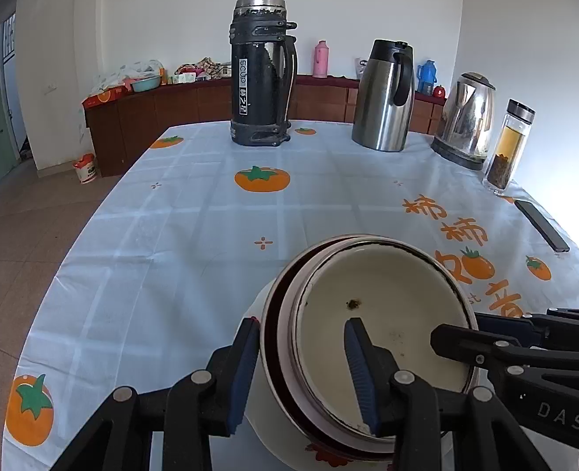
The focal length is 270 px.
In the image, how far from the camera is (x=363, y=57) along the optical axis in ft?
6.845

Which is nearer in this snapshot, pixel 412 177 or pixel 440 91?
pixel 412 177

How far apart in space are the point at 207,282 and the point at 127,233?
15.8 cm

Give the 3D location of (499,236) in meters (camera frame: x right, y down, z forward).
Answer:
(0.341, -0.006, 0.345)

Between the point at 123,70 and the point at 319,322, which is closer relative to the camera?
the point at 319,322

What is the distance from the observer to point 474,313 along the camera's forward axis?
0.454ft

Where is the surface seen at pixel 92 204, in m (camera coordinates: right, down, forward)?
(-1.737, -0.304, 1.922)

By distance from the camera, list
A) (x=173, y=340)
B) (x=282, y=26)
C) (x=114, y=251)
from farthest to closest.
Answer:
(x=282, y=26)
(x=114, y=251)
(x=173, y=340)

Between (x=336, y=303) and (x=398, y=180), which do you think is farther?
(x=398, y=180)

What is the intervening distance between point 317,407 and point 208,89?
7.584 feet

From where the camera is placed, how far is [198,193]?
395 millimetres

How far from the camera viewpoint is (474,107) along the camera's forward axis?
497 mm

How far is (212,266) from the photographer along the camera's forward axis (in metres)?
0.278

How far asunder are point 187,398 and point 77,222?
239.8 centimetres

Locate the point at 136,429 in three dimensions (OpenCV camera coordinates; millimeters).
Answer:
(-45, 54, 53)

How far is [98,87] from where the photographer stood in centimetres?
175.4

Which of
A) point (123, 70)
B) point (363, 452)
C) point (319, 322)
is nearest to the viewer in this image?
point (363, 452)

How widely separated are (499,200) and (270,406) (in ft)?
1.902

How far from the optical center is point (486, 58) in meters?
1.537

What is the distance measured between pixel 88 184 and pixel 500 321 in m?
3.131

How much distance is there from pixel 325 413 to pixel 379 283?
0.300ft

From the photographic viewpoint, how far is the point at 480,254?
307mm

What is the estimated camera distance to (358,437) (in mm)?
86
